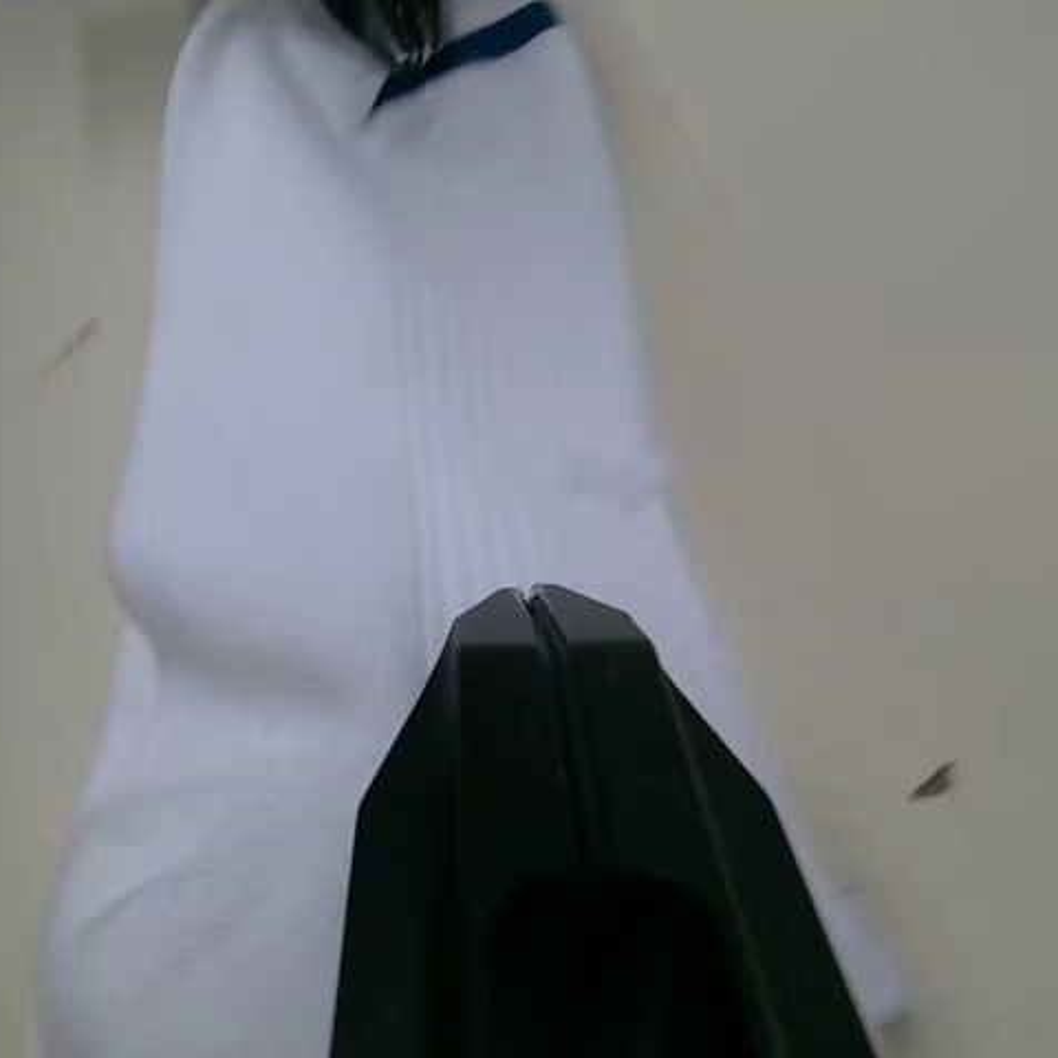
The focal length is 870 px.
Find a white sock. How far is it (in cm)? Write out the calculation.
Pixel: (395, 419)
Opposite edges: (116, 522), (697, 583)
Apparent size = sqrt((697 - 116)^2 + (583 - 522)^2) = 584 px
Real size ≈ 8.0 cm
Distance = focal length * real size / apparent size = 870 * 8.0 / 584 = 11.9 cm
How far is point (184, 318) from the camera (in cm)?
14.1
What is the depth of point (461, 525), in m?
0.117
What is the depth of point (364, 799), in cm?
6.6
